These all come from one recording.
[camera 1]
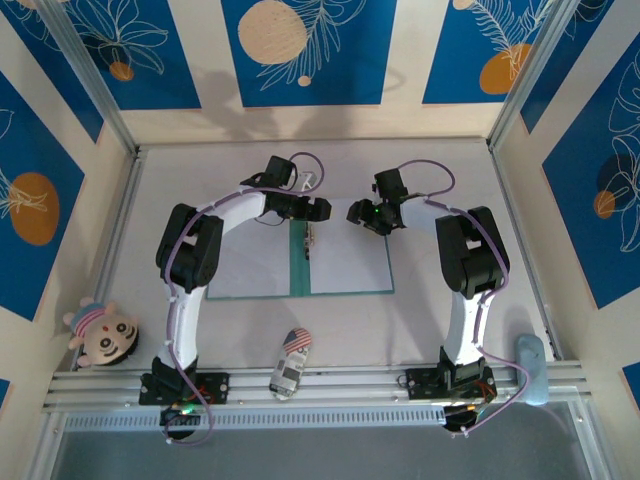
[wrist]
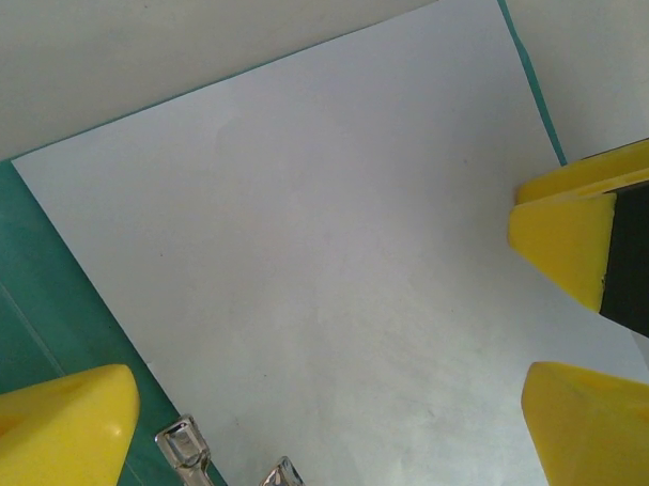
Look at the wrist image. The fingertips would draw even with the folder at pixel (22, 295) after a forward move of 1.1 centimetres.
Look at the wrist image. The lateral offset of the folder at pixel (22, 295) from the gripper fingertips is 7.2 centimetres to the left.
